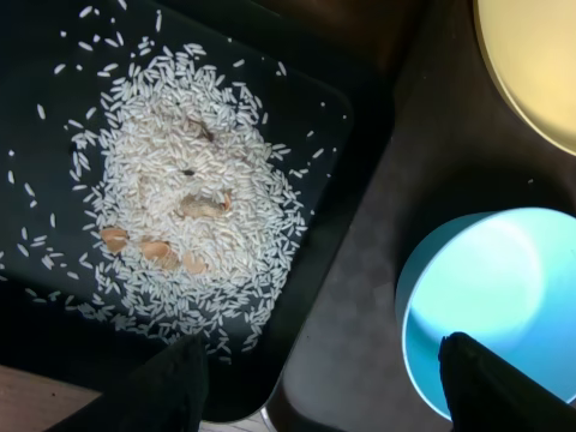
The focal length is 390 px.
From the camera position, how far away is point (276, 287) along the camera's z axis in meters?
0.223

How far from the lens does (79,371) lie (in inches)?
7.47

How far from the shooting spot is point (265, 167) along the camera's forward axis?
0.684 ft

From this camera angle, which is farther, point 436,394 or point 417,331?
point 417,331

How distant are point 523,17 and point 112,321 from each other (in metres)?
0.277

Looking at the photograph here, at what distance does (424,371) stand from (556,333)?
0.288 ft

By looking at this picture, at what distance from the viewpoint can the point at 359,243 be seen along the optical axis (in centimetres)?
22.1

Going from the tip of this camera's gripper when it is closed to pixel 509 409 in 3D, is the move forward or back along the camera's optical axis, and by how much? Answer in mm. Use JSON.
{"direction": "back", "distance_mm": 34}

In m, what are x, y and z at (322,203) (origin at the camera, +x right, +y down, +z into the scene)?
(0.019, -0.007, 0.214)

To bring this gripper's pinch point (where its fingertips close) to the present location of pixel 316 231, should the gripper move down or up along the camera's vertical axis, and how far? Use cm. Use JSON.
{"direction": "up", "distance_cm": 2.6}

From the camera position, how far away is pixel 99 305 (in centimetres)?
21.8

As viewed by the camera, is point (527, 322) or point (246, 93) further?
point (527, 322)

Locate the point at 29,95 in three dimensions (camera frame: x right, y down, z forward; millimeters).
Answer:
(-123, -58, 196)

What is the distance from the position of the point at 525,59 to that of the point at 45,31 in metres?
0.244

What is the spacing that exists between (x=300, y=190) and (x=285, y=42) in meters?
0.074

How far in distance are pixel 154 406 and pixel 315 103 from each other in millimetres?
168

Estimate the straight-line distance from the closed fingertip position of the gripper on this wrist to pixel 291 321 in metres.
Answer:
0.111

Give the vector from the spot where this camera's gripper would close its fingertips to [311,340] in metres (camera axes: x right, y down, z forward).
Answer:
(0.007, 0.040, 0.136)

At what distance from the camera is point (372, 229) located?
0.220 metres

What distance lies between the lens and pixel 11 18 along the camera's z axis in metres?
0.190

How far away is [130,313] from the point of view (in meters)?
0.220

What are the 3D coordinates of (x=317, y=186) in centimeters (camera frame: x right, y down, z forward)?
(1.7, -1.6, 21.4)

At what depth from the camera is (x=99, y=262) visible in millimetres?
214

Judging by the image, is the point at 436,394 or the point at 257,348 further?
the point at 257,348

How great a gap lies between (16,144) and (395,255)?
0.205m
